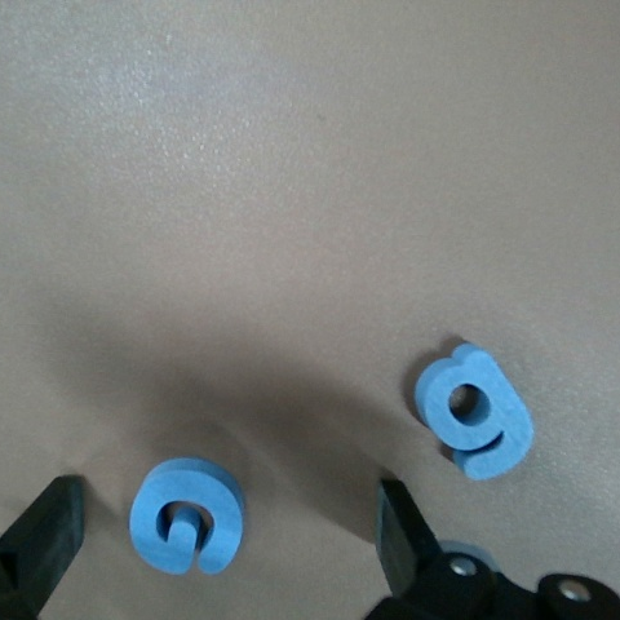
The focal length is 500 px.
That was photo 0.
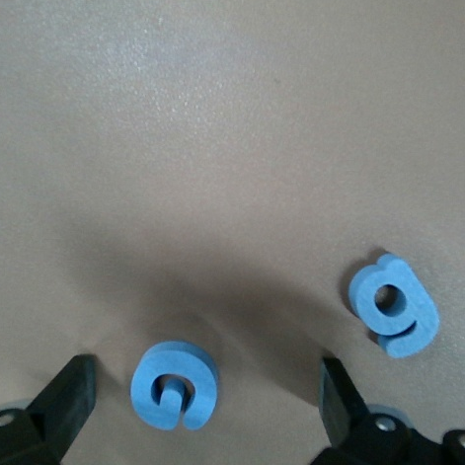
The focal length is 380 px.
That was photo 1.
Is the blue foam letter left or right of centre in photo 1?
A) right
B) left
B
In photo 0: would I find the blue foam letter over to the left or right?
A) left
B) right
A
